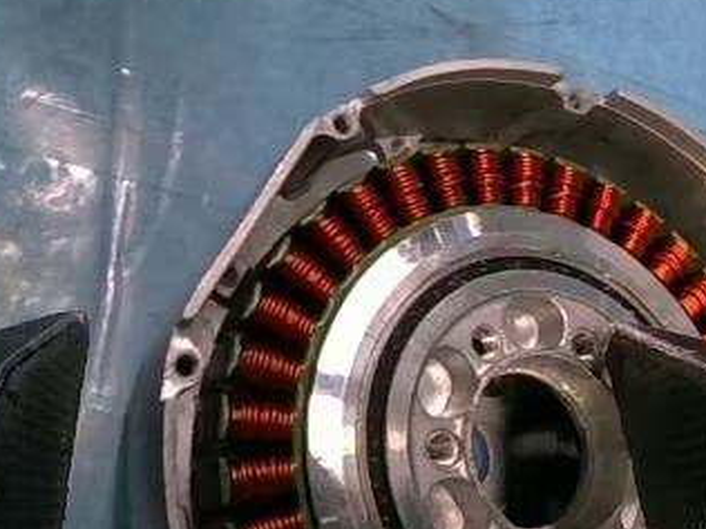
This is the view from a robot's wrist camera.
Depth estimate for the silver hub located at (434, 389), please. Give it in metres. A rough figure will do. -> 0.11 metres
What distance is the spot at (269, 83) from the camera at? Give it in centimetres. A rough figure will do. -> 15 centimetres
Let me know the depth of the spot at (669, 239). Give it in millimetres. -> 132 millimetres
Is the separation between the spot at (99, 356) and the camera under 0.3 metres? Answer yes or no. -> yes
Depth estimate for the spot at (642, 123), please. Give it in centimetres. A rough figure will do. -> 13 centimetres
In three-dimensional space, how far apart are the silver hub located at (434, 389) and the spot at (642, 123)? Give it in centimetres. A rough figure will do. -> 5 centimetres
